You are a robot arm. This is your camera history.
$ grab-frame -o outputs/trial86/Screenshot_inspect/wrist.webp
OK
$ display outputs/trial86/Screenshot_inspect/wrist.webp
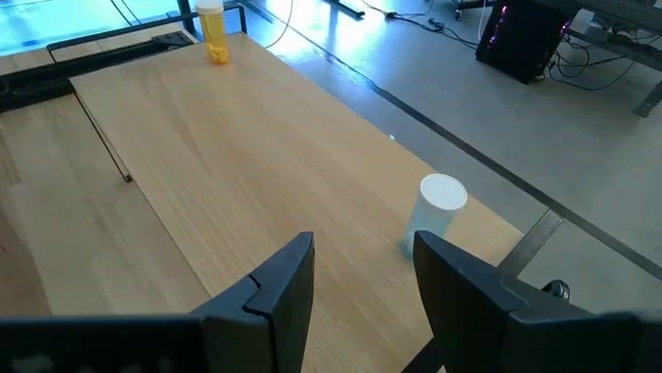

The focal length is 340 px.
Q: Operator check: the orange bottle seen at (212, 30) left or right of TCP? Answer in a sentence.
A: The orange bottle seen at (212, 30) is positioned to the gripper's left.
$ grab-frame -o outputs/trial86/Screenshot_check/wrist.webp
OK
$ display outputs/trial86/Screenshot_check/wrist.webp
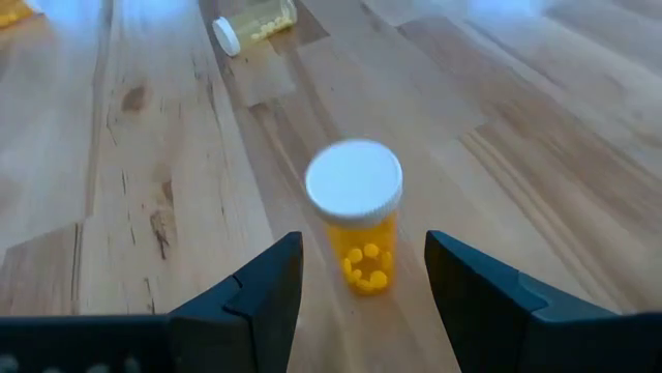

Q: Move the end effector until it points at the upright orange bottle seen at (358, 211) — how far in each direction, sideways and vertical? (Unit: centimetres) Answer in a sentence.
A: The alignment correction needed for the upright orange bottle seen at (358, 211) in the gripper's own frame is 1cm left and 2cm up.
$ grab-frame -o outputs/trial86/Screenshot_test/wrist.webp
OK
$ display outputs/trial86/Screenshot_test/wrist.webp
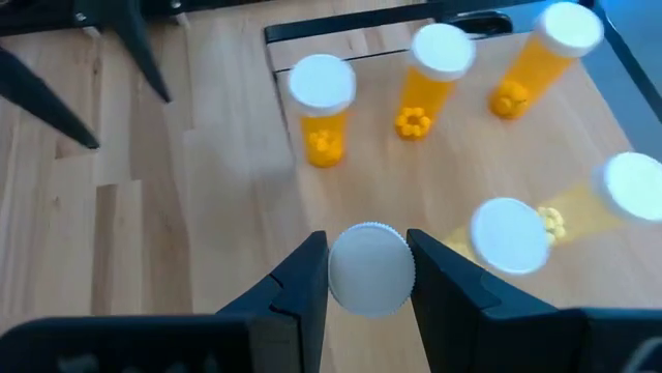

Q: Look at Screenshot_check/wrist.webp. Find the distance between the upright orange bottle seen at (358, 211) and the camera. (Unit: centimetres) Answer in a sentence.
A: The distance between the lens and the upright orange bottle seen at (358, 211) is 8cm.
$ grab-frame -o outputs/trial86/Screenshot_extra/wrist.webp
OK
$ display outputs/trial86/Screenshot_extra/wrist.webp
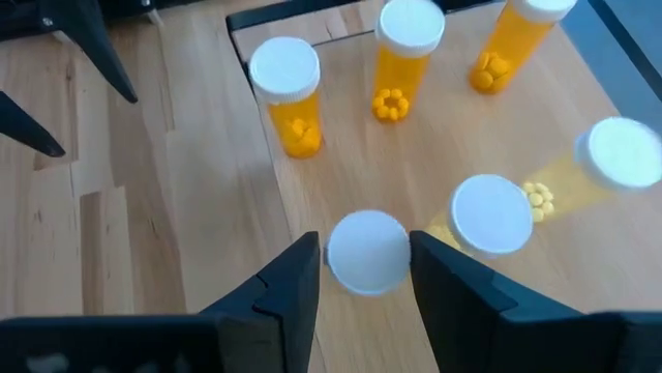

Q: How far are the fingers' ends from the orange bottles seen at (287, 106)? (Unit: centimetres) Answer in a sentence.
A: The gap between the jaw tips and the orange bottles seen at (287, 106) is about 6cm.
